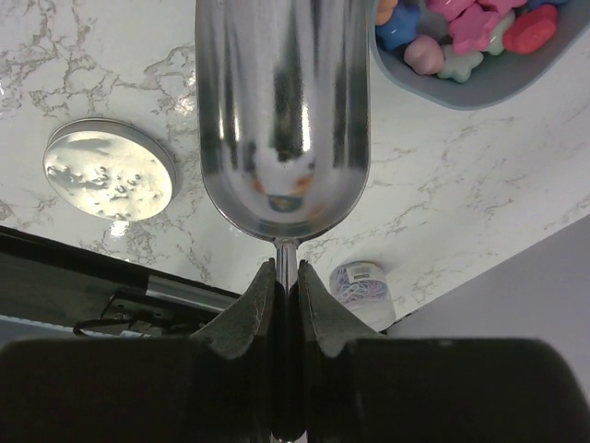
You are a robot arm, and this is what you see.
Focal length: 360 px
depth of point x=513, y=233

356 millimetres

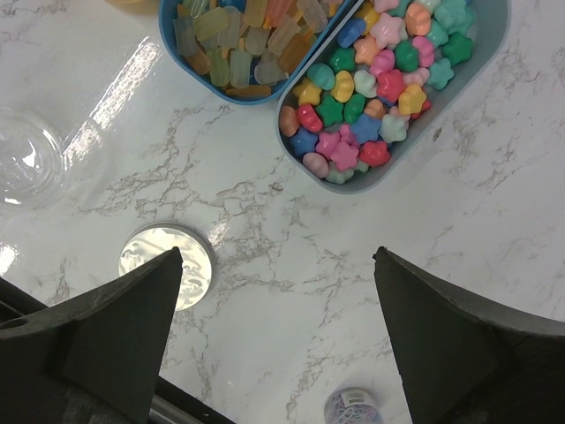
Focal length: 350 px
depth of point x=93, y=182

297 millimetres

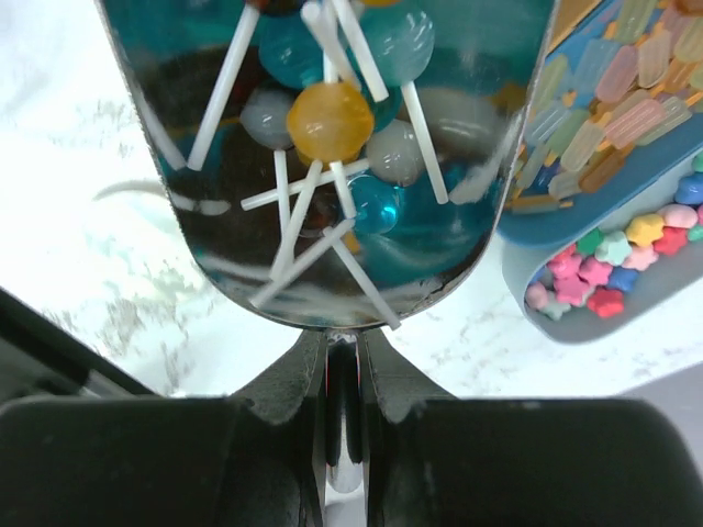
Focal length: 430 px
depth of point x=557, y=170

257 millimetres

